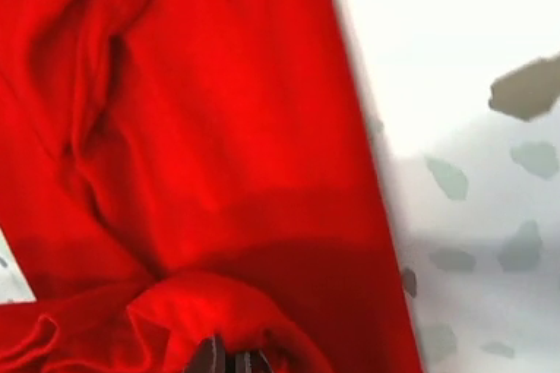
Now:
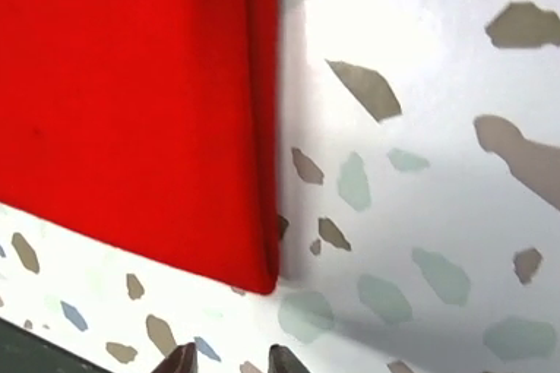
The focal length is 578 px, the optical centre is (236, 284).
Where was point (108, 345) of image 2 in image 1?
out of view
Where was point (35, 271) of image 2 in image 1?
out of view
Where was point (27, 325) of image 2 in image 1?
out of view
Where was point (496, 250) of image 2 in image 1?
out of view
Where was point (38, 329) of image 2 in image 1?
out of view
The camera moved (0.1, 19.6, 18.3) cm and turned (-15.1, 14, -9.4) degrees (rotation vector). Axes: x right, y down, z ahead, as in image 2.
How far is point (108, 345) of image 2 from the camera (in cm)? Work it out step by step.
Same point in image 1: out of view, so can't triangulate
Depth ≈ 23.5 cm
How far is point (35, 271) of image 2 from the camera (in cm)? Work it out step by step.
Same point in image 1: out of view, so can't triangulate
Depth ≈ 23.7 cm
